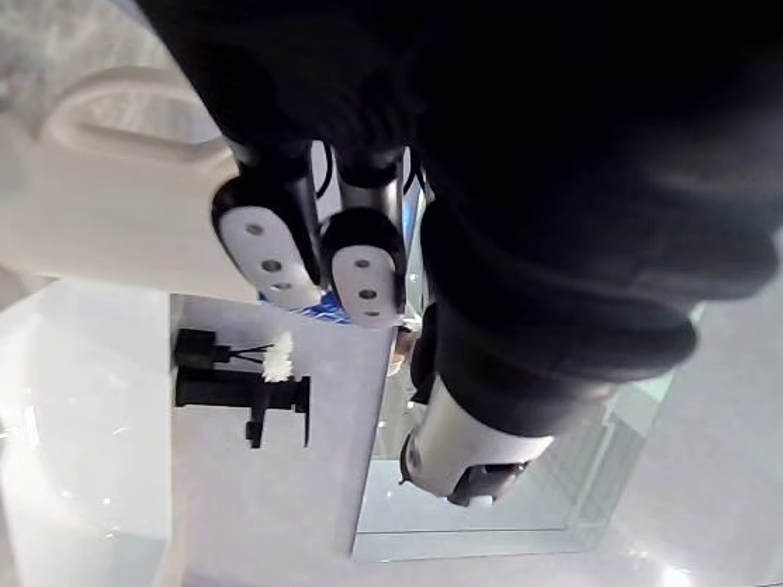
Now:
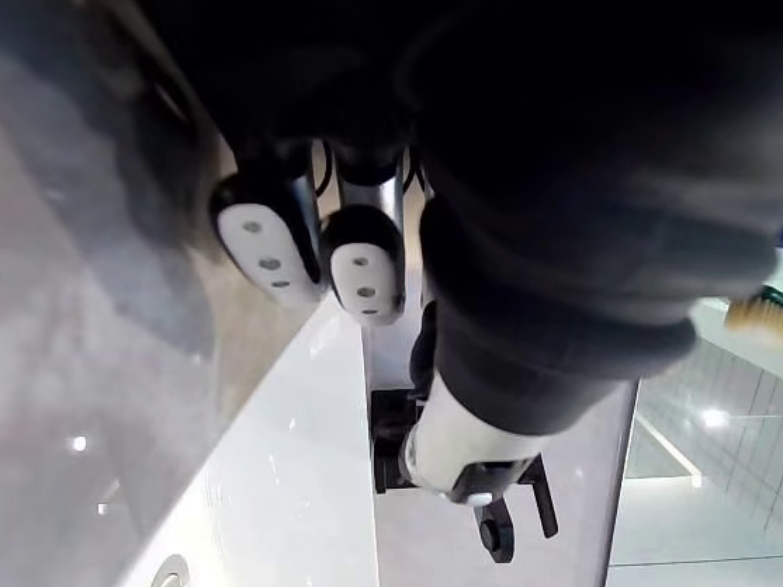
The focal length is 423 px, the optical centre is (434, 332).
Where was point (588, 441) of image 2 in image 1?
[356, 390]
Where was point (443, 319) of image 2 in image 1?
on the gripper
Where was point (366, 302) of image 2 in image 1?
on the gripper
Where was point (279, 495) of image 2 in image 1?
[84, 389]
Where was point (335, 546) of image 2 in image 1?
[129, 436]
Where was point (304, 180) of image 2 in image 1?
on the gripper
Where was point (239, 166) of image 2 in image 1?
on the gripper
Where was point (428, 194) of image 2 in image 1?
on the gripper
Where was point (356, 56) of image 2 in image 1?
on the gripper
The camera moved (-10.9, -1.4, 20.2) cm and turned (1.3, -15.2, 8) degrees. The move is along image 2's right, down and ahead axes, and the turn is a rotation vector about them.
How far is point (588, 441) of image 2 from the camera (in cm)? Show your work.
Same point in image 1: (356, 390)
Lens distortion: small
Corrected for the turn = (356, 390) rotated by (-1.3, 15.2, -8) degrees = (478, 402)
Disparity in x = 478 − 588 = -110 px
Pixels from centre = 478 − 434 = 44 px
Depth = (focal length × move right − pixels from centre × move ahead) ÷ disparity = (423 × (-10.9) − 44 × 20.2) ÷ (-110) = (-4610.7 − 888.8) ÷ (-110) = -5499.5 ÷ (-110) = 50.0 cm
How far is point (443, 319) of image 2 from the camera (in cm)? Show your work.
Same point in image 1: it moves with the camera, so can't triangulate
Depth ≈ 7.3 cm
